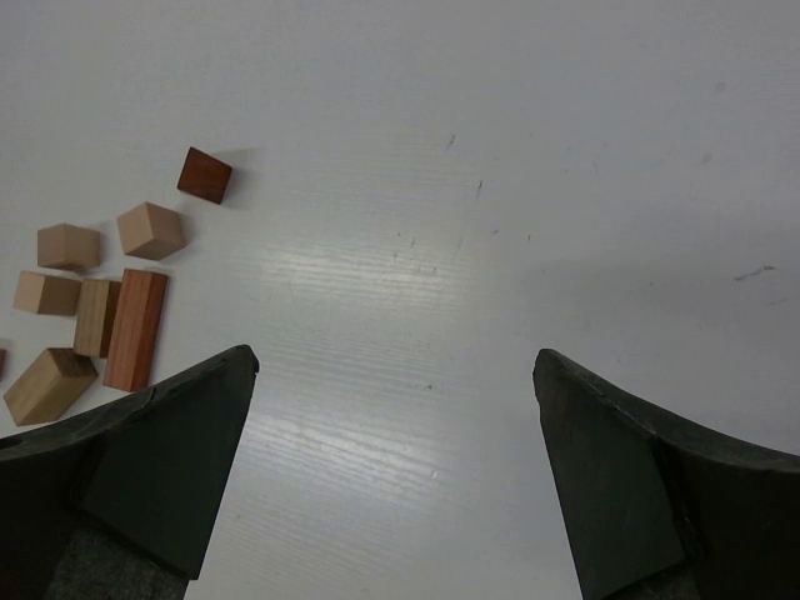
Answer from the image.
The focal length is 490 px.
In a 180-degree rotated copy of this photo, is the gripper to the left of the tan cube at pixel 151,231?
A) no B) yes
-> B)
Suppose the lens faces south horizontally: is the tan block at pixel 59,375 more to the west or east of the image centre?
A) east B) west
-> A)
Coming at the tan block at pixel 59,375 from the side opposite the gripper: is that from the left or right in the image?
A) right B) left
-> B)
